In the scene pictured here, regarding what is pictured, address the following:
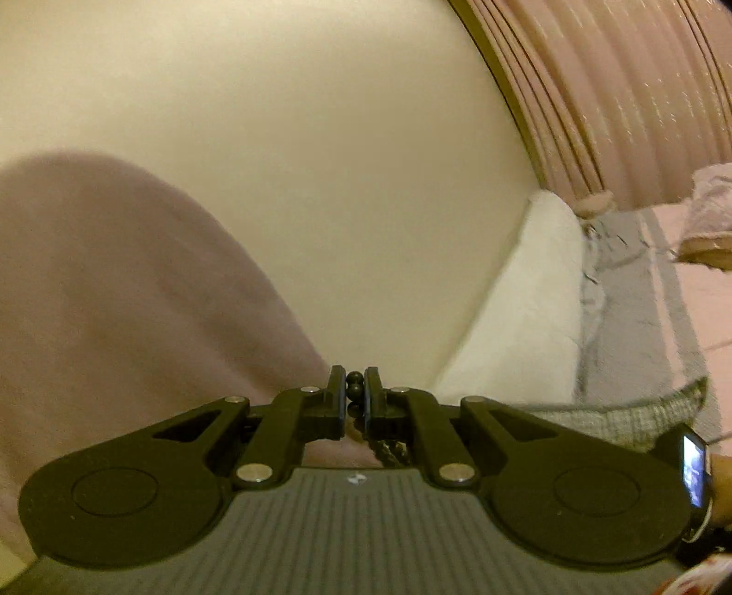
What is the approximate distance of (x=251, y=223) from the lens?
41.0 centimetres

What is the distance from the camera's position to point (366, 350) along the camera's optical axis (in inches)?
21.25

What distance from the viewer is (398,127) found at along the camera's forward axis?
713mm

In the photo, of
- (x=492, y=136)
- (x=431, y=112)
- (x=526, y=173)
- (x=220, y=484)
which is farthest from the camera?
(x=526, y=173)

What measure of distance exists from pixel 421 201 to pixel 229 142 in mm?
448

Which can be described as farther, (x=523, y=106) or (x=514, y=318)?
(x=523, y=106)

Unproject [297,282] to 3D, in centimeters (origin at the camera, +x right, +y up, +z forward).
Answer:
(-9.3, 2.1, 46.1)

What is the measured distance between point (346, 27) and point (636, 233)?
4.289 ft

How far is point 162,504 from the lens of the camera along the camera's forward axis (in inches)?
1.76

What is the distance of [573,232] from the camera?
1.206 meters

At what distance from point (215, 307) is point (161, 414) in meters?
0.119

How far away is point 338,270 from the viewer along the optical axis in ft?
1.708

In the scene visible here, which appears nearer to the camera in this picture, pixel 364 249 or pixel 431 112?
pixel 364 249

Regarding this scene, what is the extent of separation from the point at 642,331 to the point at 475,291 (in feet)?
1.589

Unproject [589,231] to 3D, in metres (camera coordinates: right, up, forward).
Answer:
(1.020, 0.293, 1.313)

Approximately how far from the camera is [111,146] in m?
0.269

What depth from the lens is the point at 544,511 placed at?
45 mm

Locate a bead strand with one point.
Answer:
(353,390)
